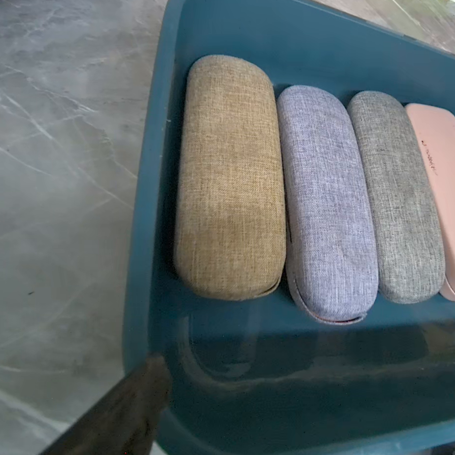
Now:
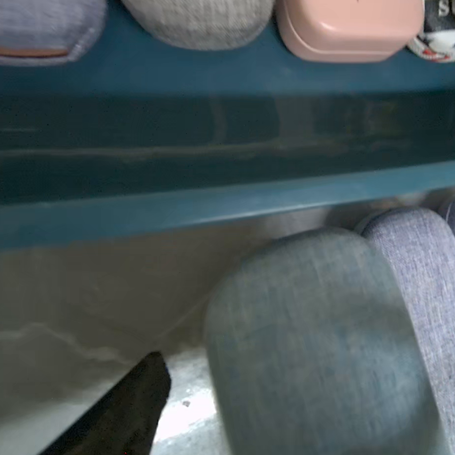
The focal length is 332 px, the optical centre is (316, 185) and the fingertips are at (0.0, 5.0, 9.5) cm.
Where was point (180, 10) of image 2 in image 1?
[411, 290]
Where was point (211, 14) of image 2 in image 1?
[423, 290]
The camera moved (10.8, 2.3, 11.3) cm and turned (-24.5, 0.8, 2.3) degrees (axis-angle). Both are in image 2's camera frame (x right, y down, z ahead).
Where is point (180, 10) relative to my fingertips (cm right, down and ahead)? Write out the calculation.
In image 1: (411, 290)
Lens distortion: small
Without the rotation = (411, 290) rotated by (24.5, -0.8, -2.3) degrees = (404, 141)
Parallax in x = 404 − 180 = 224 px
Pixels from centre = 404 − 316 = 88 px
Depth = (focal length × move right − pixels from centre × move ahead) / parallax = (332 × 10.8 − 88 × 11.3) / 224 = (3585.6 − 994.4) / 224 = 2591.2 / 224 = 11.6 cm
Right of the camera ≈ -4.7 cm
Down from the camera ≈ -5.7 cm
From the fingertips = (right, down, depth) − fingertips = (-4.7, -5.7, 11.6) − (0.0, 5.0, 9.5) = (-4.7, -10.7, 2.1) cm
Is that point where the fingertips would close? no
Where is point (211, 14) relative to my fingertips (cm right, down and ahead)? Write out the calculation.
In image 1: (423, 290)
Lens distortion: small
Without the rotation = (423, 290) rotated by (24.5, -0.8, -2.3) degrees = (415, 140)
Parallax in x = 415 − 211 = 204 px
Pixels from centre = 415 − 316 = 99 px
Depth = (focal length × move right − pixels from centre × move ahead) / parallax = (332 × 10.8 − 99 × 11.3) / 204 = (3585.6 − 1118.7) / 204 = 2466.9 / 204 = 12.1 cm
Right of the camera ≈ -3.8 cm
Down from the camera ≈ -5.8 cm
From the fingertips = (right, down, depth) − fingertips = (-3.8, -5.8, 12.1) − (0.0, 5.0, 9.5) = (-3.8, -10.8, 2.6) cm
Is that point where the fingertips would close? no
